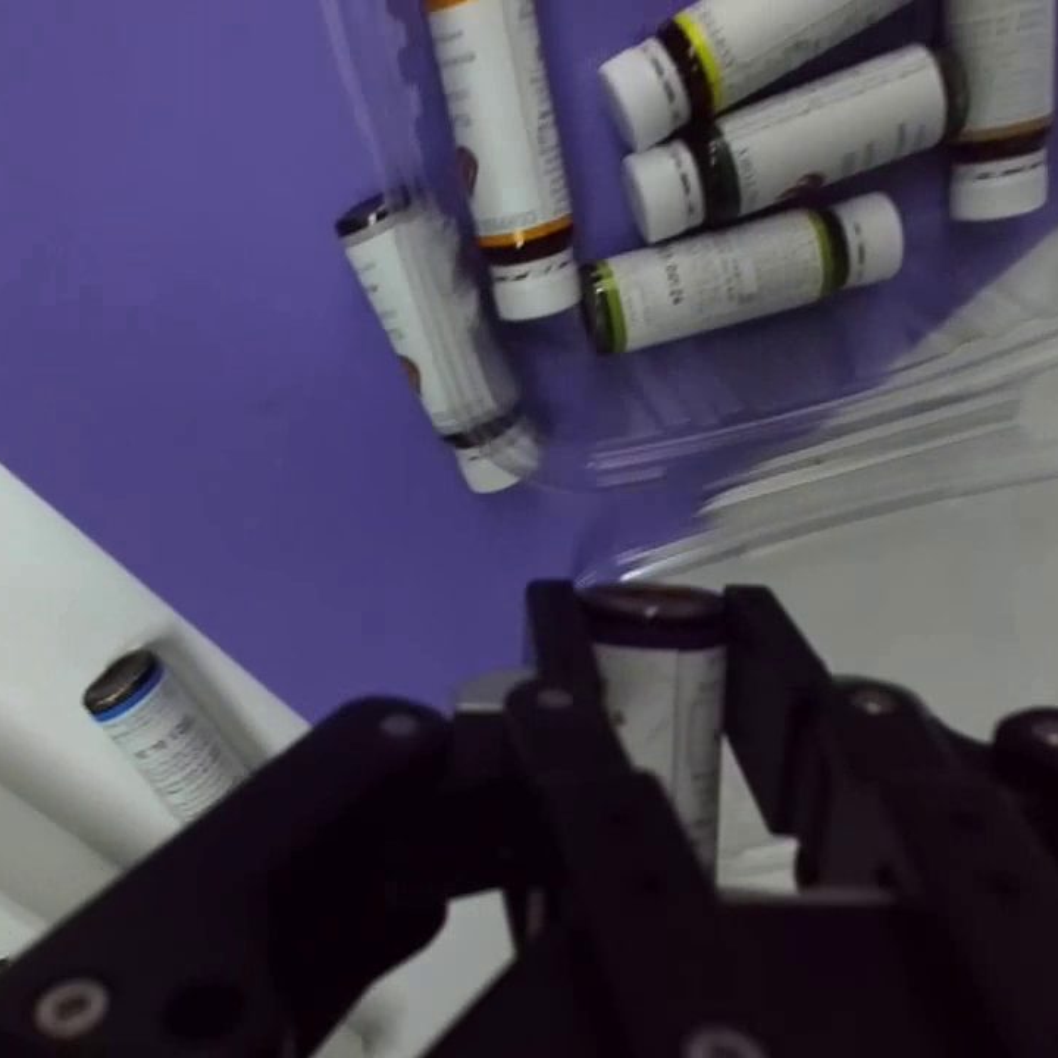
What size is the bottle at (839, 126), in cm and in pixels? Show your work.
Actual size ≈ 8.1 cm
Edges: (630, 206), (961, 81)
Apparent size = √((961 - 630)² + (206 - 81)²) = 354 px
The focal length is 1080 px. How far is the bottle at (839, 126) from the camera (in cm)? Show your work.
Distance from the camera = focal length · actual size / apparent size = 1080 · 8.1 / 354 = 24.7 cm
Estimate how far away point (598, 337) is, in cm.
27.2
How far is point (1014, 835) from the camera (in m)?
0.10
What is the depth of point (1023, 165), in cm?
25.7
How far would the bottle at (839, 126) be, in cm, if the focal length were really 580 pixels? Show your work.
Distance from the camera = focal length · actual size / apparent size = 580 · 8.1 / 354 = 13.3 cm
